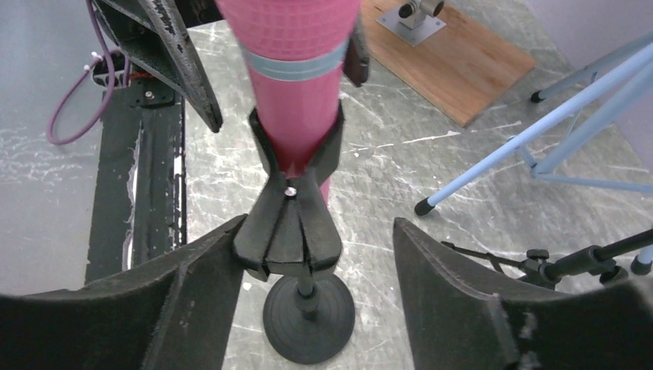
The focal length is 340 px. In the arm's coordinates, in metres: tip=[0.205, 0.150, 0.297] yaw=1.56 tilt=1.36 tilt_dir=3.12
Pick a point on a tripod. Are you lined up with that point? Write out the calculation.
Tripod: pixel (592, 260)
Going straight down, the gripper lands at: (319, 225)
Offset right in the image ≈ 0.235 m
Offset up in the image ≈ 0.023 m, ignoring height (the point only appears below the landing spot because of the viewpoint)
Image right, in the arm's axes = (cos(yaw), sin(yaw)) = (cos(1.56), sin(1.56)) = (0.011, 1.000)
Image up, in the arm's axes = (-sin(yaw), cos(yaw)) = (-1.000, 0.011)
Move = offset right × image right + offset up × image up = 0.235 × (0.011, 1.000) + 0.023 × (-1.000, 0.011) = (-0.020, 0.235) m
Target = tip + move = (0.205, 0.150) + (-0.020, 0.235) = (0.185, 0.385) m
Length of the move = √((-0.020)² + 0.235²) = 0.236 m
Lined up (within 0.02 m)? 0.236 ≥ 0.02, so no
